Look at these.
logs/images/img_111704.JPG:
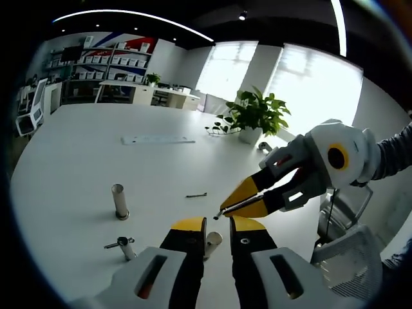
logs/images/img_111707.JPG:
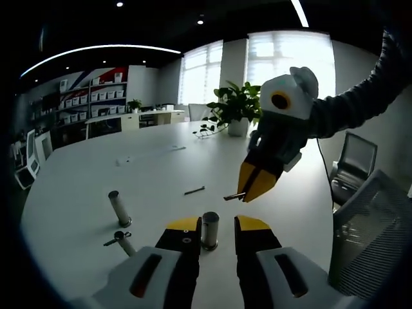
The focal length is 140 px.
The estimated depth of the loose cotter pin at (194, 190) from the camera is thirty centimetres.
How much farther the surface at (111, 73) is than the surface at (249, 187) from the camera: three hundred two centimetres.
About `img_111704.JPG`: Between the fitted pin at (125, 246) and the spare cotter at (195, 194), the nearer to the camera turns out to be the fitted pin.
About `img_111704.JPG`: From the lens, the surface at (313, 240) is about twenty-six centimetres away.
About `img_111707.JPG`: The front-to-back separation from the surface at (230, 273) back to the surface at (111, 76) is three hundred ten centimetres.
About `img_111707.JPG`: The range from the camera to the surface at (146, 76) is four hundred twenty-five centimetres.
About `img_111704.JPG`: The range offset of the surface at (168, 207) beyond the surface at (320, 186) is eleven centimetres.
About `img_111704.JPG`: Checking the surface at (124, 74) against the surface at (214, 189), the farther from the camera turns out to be the surface at (124, 74).
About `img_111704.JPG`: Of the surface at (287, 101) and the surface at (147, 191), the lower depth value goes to the surface at (147, 191).
